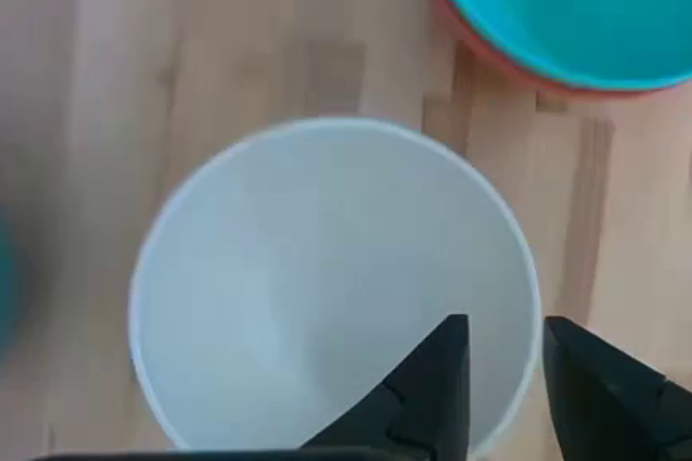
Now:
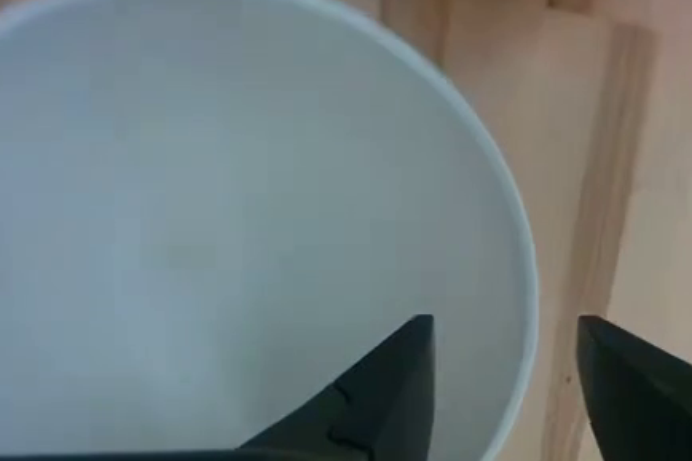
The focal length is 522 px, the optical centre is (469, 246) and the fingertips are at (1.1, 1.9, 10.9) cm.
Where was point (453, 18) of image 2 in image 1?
[472, 120]
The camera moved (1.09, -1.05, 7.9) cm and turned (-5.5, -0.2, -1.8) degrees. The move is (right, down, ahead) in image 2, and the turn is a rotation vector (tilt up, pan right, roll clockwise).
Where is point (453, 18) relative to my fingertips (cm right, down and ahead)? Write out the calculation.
Same point in image 1: (472, 120)
Lens distortion: small
Without the rotation = (472, 120) rotated by (5.5, 0.2, 1.8) degrees = (479, 66)
Shift in y = 66 - 18 = 48 px
Pixels from centre = 66 - 246 = -180 px
Depth = (focal length × move down - pixels from centre × move ahead) / shift = (522 × (-1.05) - (-180) × 7.9) / 48 = (-548.1 - (-1422)) / 48 = 873.9 / 48 = 18.2 cm
Right of the camera = (x - centre x) × depth / focal length = (453 - 469) × 18.2 / 522 = -0.6 cm
Down from the camera = (y - centre y) × depth / focal length = (18 - 246) × 18.2 / 522 = -7.9 cm
From the fingertips = (right, down, depth) - fingertips = (-0.6, -7.9, 18.2) - (1.1, 1.9, 10.9) = (-1.7, -9.8, 7.3) cm
Would the fingertips close on that exact spot? no
